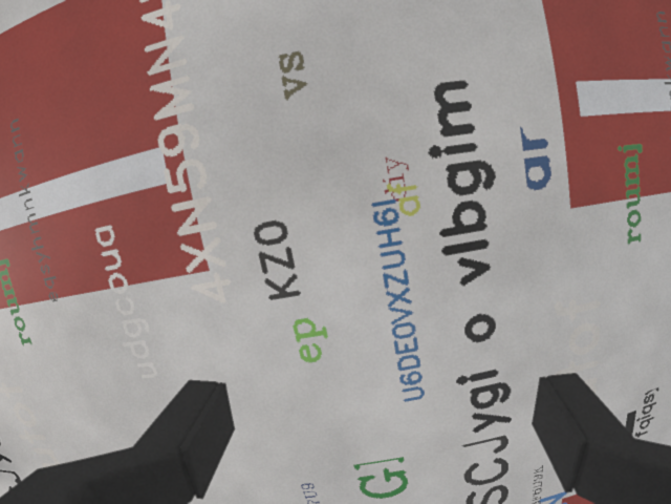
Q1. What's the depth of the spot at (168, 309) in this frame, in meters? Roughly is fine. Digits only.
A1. 0.15

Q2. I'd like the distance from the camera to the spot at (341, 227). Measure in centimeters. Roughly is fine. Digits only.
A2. 14

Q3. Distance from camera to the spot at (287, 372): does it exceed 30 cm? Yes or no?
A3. no

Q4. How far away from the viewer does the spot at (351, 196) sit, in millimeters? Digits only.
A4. 141

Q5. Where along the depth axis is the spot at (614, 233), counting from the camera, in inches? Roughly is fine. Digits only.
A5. 6

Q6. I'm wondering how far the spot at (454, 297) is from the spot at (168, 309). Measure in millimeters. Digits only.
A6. 102

